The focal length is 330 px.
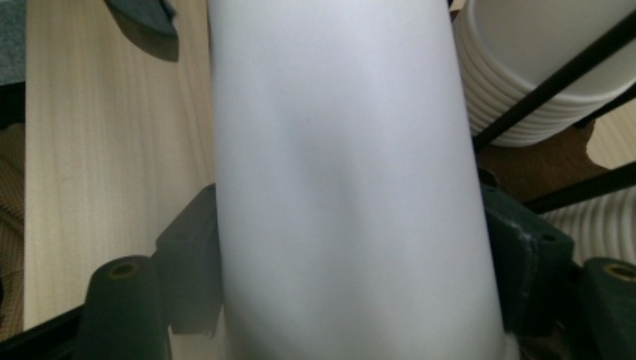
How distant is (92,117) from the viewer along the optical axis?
173 mm

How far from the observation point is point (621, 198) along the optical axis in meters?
0.112

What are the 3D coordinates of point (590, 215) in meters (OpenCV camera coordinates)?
(0.103, 0.013, 0.122)

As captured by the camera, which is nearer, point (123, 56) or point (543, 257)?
point (543, 257)

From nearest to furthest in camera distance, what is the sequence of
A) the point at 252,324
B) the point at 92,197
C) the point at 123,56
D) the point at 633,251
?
the point at 252,324 → the point at 633,251 → the point at 92,197 → the point at 123,56

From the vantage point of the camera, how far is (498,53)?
127 millimetres

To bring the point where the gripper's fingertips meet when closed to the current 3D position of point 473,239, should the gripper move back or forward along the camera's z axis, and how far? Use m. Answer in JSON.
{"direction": "back", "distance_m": 0.052}

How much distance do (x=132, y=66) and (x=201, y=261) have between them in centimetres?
16.9

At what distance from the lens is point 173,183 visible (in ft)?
0.534

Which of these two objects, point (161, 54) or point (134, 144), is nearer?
point (161, 54)

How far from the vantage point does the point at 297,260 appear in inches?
2.12

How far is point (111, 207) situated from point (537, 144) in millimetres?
216

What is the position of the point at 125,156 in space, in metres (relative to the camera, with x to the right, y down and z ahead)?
(-0.099, -0.012, 0.167)

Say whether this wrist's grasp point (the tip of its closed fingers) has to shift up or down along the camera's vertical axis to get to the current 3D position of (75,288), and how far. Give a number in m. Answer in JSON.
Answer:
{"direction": "down", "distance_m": 0.043}

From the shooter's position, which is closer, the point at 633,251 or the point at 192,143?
the point at 633,251

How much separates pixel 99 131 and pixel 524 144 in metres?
0.219

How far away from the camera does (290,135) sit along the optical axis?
0.051 metres

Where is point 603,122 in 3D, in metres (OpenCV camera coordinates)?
(0.163, -0.033, 0.184)

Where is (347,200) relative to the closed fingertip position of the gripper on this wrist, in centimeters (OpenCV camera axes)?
(-0.4, -0.3, -6.0)

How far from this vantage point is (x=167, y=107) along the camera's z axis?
17.7cm

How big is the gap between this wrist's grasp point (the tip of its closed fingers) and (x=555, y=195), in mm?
78

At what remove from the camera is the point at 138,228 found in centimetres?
15.5

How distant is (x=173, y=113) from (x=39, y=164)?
0.229 ft

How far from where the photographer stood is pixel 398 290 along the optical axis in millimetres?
53

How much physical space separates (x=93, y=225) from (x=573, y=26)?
0.683 ft

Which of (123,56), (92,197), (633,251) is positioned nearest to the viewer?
(633,251)

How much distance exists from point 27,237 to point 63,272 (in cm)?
2.6
